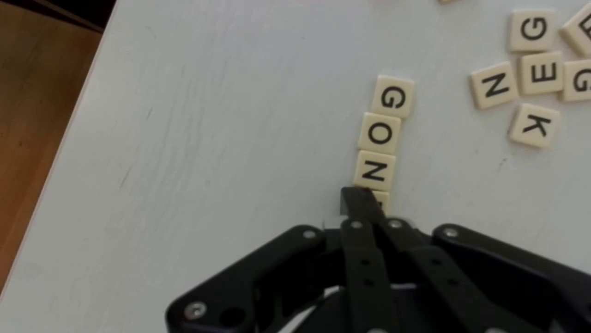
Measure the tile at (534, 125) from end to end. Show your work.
Physical span: about 2.0 cm
Endpoints: (514, 120), (555, 131)
Span in pixels = sqrt((555 - 514)^2 + (131 - 120)^2) = 42 px
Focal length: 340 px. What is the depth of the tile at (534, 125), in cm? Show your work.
Distance = focal length * physical span / span in pixels = 340 * 2.0 / 42 = 16.2 cm
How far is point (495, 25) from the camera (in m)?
0.164
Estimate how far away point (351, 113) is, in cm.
17.2
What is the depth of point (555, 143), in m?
0.170
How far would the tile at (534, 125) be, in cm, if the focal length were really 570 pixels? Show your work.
Distance = focal length * physical span / span in pixels = 570 * 2.0 / 42 = 27.1 cm
